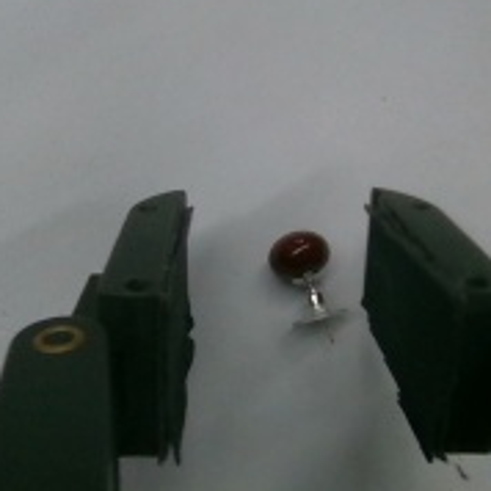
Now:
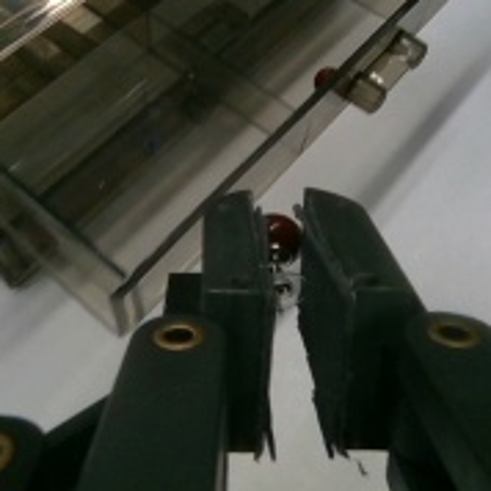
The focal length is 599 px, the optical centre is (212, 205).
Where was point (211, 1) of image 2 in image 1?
out of view
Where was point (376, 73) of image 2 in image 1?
out of view
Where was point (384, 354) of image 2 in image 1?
on the gripper
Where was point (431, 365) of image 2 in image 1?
on the gripper
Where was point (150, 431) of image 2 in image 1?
on the gripper
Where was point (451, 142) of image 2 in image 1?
out of view
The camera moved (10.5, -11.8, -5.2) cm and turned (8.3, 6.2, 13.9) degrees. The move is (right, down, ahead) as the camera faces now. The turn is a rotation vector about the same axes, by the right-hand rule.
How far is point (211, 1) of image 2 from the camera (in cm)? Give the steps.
Match in image 1: out of view, so can't triangulate
Depth by eye: about 23.1 cm
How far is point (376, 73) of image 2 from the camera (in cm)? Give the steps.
Match in image 1: out of view, so can't triangulate
Depth by eye: about 18.3 cm
